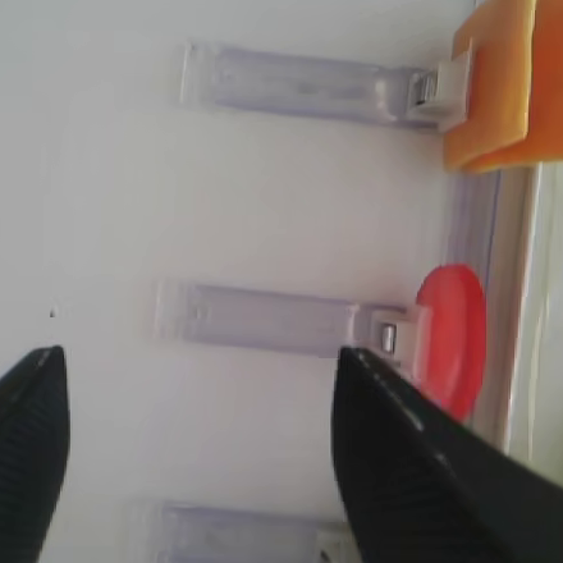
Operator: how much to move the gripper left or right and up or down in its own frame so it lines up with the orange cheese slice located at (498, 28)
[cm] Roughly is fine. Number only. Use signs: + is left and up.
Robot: [-15, 5]
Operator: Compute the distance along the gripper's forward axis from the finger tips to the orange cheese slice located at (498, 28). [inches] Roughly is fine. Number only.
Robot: 9
